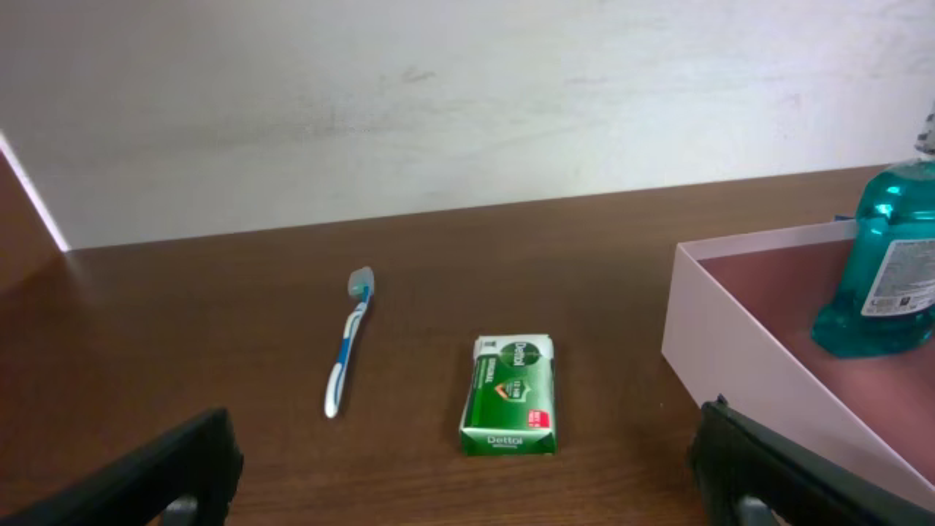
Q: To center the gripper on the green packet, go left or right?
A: Right
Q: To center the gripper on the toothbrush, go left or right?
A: Left
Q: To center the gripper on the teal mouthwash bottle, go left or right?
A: Right
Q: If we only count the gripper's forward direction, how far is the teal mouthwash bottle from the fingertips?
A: 18.6 centimeters
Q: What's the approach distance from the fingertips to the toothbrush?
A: 33.5 centimeters
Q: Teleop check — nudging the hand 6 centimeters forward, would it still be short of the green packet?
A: Yes
